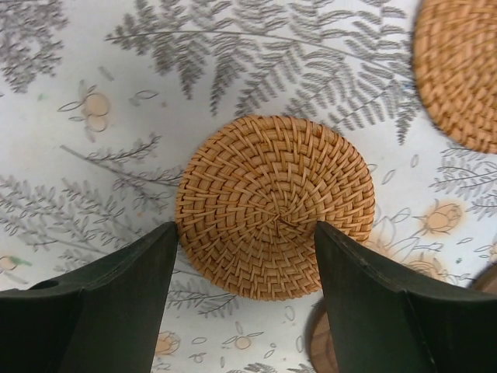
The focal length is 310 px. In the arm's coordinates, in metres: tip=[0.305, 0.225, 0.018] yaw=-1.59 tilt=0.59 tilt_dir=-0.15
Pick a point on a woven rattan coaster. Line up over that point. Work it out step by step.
Woven rattan coaster: at (269, 176)
Where the gripper would land: (245, 229)
Offset right in the image ≈ 0.010 m
Offset up in the image ≈ 0.026 m
Image right, in the arm's axes = (cos(yaw), sin(yaw)) = (cos(-1.59), sin(-1.59)) = (-0.019, -1.000)
Image up, in the arm's axes = (-sin(yaw), cos(yaw)) = (1.000, -0.019)
Move = offset right · image right + offset up · image up = 0.010 · (-0.019, -1.000) + 0.026 · (1.000, -0.019) = (0.026, -0.010) m
Target = tip + move = (0.305, 0.225) + (0.026, -0.010) = (0.331, 0.215) m
Length of the move = √(0.026² + (-0.010)²) = 0.028 m
Lined up before the move (within 0.02 m)? 0.028 ≥ 0.02, so no
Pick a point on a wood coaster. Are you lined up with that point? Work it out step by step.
Wood coaster: at (321, 350)
Where the gripper would land: (245, 229)
Offset right in the image ≈ 0.045 m
Offset up in the image ≈ -0.081 m
Image right, in the arm's axes = (cos(yaw), sin(yaw)) = (cos(-1.59), sin(-1.59)) = (-0.019, -1.000)
Image up, in the arm's axes = (-sin(yaw), cos(yaw)) = (1.000, -0.019)
Move = offset right · image right + offset up · image up = 0.045 · (-0.019, -1.000) + (-0.081) · (1.000, -0.019) = (-0.082, -0.043) m
Target = tip + move = (0.305, 0.225) + (-0.082, -0.043) = (0.223, 0.182) m
Length of the move = √((-0.082)² + (-0.043)²) = 0.093 m
Lined up (within 0.02 m)? 0.093 ≥ 0.02, so no
